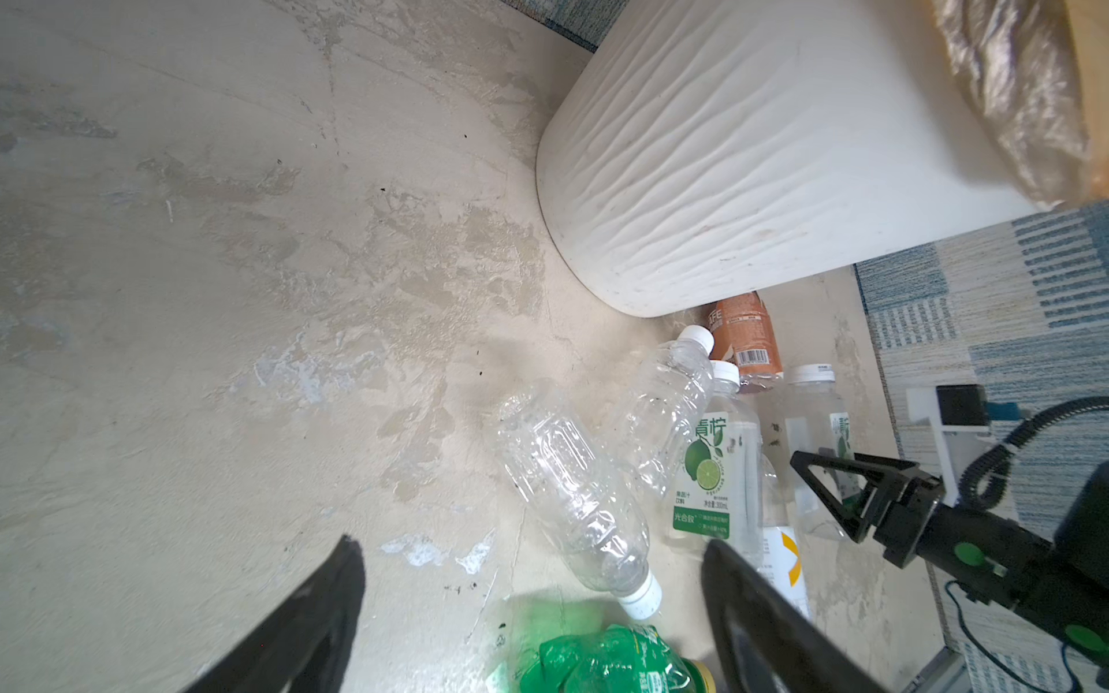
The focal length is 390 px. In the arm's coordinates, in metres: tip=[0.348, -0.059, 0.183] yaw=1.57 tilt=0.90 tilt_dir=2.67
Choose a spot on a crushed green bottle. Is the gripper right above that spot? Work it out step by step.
Crushed green bottle: at (621, 660)
Spot straight below the gripper: (388, 505)
Offset right in the picture ≈ 0.151 m
Offset up in the picture ≈ -0.094 m
Picture right, in the arm's axes = (cos(yaw), sin(yaw)) = (cos(1.57), sin(1.57)) = (0.001, 1.000)
Picture up, in the arm's axes = (-sin(yaw), cos(yaw)) = (-1.000, 0.001)
Move = offset right * picture right + offset up * picture up = 0.151 * (0.001, 1.000) + (-0.094) * (-1.000, 0.001) = (0.094, 0.151) m
Goal = tip + move = (0.348, -0.059) + (0.094, 0.151) = (0.442, 0.092) m
Distance to move = sqrt(0.094^2 + 0.151^2) = 0.178 m
Lined up (within 0.02 m)? 0.178 >= 0.02, so no
